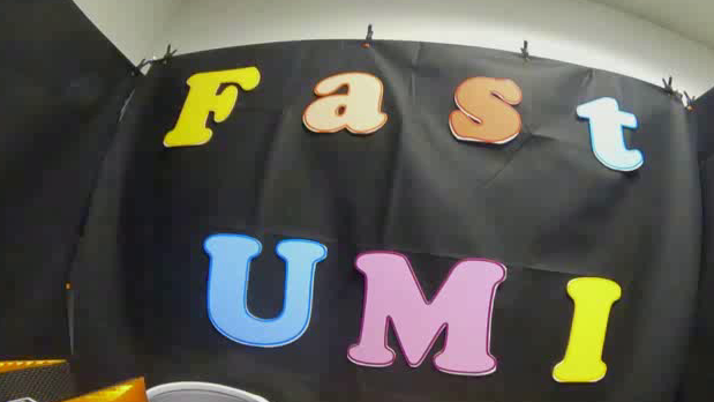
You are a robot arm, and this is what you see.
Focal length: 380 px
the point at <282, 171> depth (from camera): 936 millimeters
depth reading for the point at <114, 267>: 882 millimeters
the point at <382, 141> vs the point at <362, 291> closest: the point at <362, 291>
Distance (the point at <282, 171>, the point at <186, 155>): 312 millimeters
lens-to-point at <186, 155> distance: 979 millimeters
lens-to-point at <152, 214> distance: 930 millimeters
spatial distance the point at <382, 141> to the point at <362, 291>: 433 millimeters
